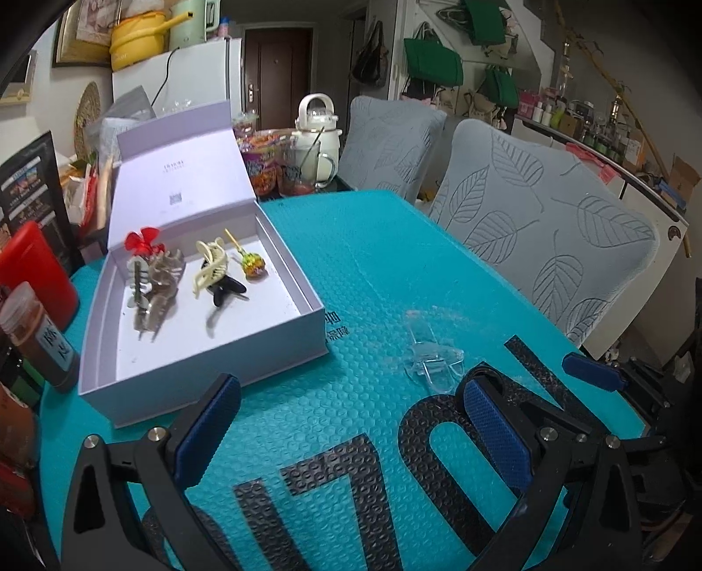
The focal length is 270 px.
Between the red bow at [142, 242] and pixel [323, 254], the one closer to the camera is the red bow at [142, 242].
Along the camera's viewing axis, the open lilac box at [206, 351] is 16.4cm out.
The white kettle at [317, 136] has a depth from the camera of 44.1cm.
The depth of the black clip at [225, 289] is 27.6cm.
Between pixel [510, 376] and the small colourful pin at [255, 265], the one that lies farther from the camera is the small colourful pin at [255, 265].
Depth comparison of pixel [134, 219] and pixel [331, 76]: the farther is pixel [331, 76].
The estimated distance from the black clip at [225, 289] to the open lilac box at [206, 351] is 12.7cm.
